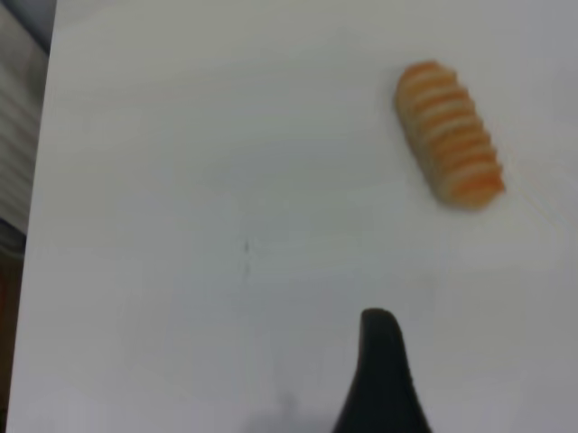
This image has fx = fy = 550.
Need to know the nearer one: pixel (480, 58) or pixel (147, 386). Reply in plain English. Pixel (147, 386), it seems.
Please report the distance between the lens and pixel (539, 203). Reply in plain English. I'd say 49.8 centimetres.
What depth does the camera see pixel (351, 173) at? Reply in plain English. Roughly 52.0 centimetres from the viewpoint.
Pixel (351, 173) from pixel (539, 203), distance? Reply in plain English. roughly 16.9 centimetres
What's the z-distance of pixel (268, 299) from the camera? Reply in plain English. Approximately 48.8 centimetres.
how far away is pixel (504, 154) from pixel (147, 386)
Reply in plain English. Approximately 38.0 centimetres.
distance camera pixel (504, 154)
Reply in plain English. Around 51.5 centimetres.
